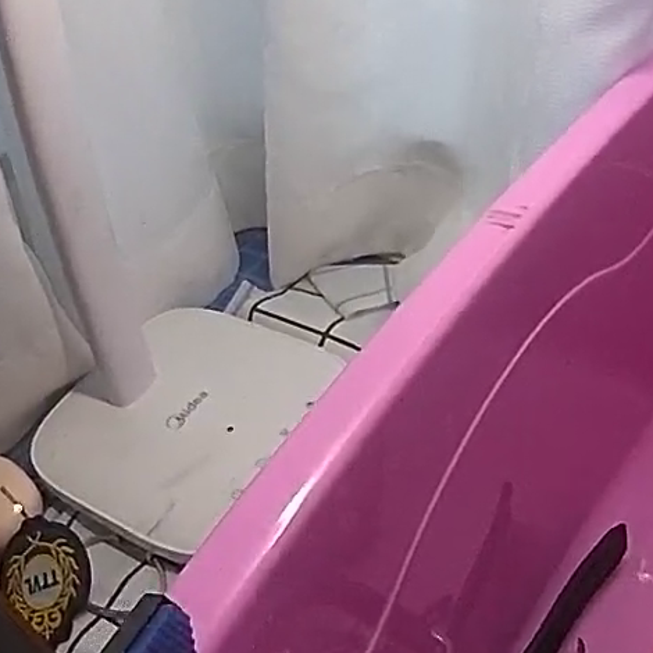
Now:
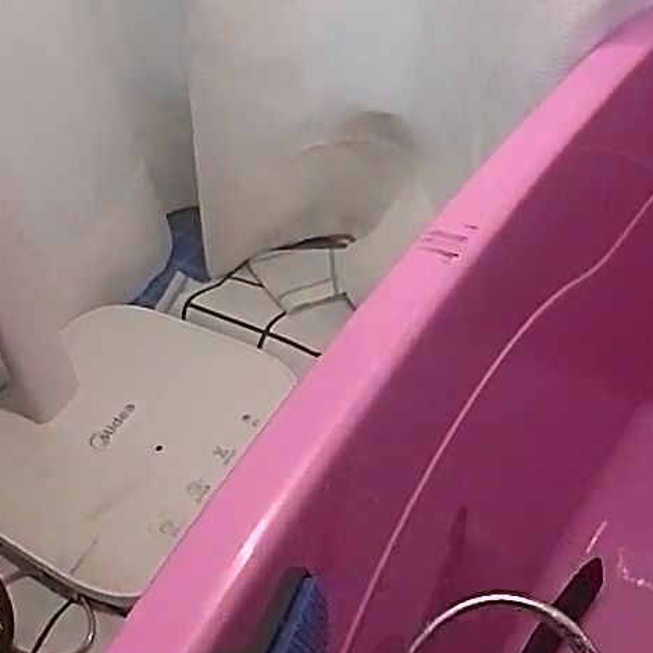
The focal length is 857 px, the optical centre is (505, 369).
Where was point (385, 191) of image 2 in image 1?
[435, 212]
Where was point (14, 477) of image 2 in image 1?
[93, 453]
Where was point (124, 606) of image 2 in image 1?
[195, 566]
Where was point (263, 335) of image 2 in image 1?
[323, 337]
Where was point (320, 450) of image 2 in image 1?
[408, 358]
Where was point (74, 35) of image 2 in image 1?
[162, 61]
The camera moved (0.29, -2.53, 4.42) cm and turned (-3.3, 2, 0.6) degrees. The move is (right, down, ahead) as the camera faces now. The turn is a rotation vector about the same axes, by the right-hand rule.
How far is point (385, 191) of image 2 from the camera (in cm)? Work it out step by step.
In image 1: (435, 212)
Lens distortion: small
Corrected for the turn = (435, 212) rotated by (3.3, -2, -0.6) degrees = (402, 161)
Parallax in y = 161 - 191 = -30 px
Pixels from centre = 161 - 369 = -208 px
Depth = (focal length × move down - pixels from centre × move ahead) / parallax = (857 × (-2.53) - (-208) × 4.42) / (-30) = (-2168.21 - (-919.36)) / (-30) = -1248.85 / (-30) = 41.6 cm
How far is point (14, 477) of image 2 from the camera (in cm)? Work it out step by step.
In image 1: (93, 453)
Lens distortion: too large to triangulate
Estimated depth ≈ 31.9 cm
